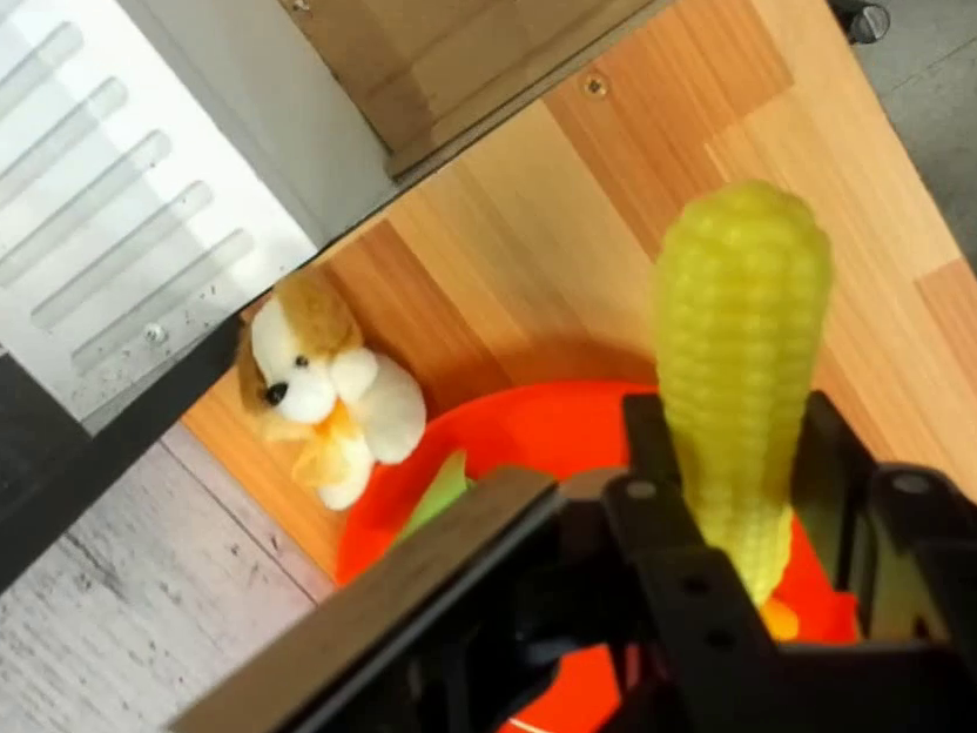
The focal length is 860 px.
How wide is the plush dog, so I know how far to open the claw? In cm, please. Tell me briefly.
Looks like 4.2 cm.
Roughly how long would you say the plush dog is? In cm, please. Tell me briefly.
Around 6.1 cm, longest side.
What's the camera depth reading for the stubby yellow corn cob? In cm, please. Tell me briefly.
That's 13.9 cm.
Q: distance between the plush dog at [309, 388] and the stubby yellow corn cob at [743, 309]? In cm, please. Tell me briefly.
Straight line: 15.8 cm.
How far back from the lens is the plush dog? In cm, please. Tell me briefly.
About 25.3 cm from the camera.
